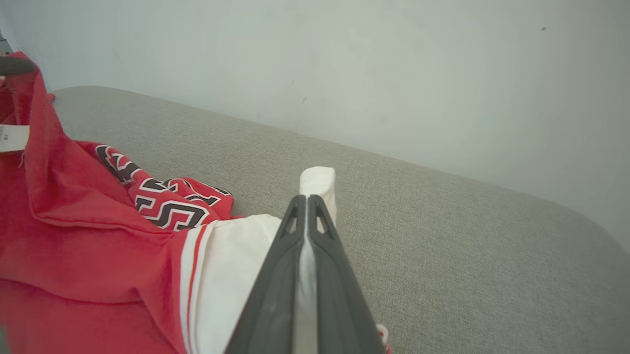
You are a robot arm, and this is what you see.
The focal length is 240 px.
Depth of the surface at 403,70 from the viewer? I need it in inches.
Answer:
About 17.3 in.
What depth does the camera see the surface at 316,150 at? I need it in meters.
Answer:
About 0.354 m.
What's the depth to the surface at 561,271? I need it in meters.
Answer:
About 0.228 m.
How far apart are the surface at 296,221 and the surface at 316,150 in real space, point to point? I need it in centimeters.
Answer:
About 27.1 cm.
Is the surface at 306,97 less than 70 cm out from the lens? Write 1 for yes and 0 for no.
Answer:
1
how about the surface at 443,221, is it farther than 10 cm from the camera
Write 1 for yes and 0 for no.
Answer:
1
